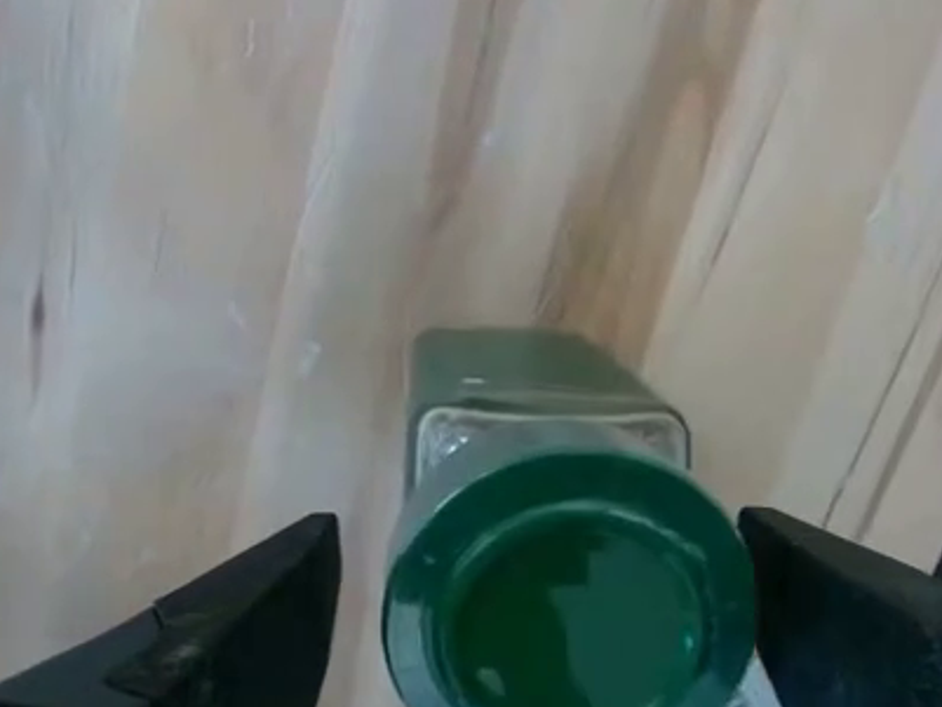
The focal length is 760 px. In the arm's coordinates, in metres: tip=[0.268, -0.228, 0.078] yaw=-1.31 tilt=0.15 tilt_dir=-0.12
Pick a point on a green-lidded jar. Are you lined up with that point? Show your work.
Green-lidded jar: pixel (572, 614)
Going straight down, the gripper lands at: (529, 543)
Gap right in the image ≈ 0.001 m
Gap up in the image ≈ 0.002 m
Image right, in the arm's axes = (cos(yaw), sin(yaw)) = (cos(-1.31), sin(-1.31)) = (0.258, -0.966)
Image up, in the arm's axes = (-sin(yaw), cos(yaw)) = (0.966, 0.258)
Move = gap right · image right + gap up · image up = 0.001 · (0.258, -0.966) + 0.002 · (0.966, 0.258) = (0.002, 0.000) m
Target = tip + move = (0.268, -0.228) + (0.002, 0.000) = (0.270, -0.228) m
Length of the move = √(0.002² + 0.000²) = 0.002 m
Lined up (within 0.02 m)? 0.002 < 0.02, so yes
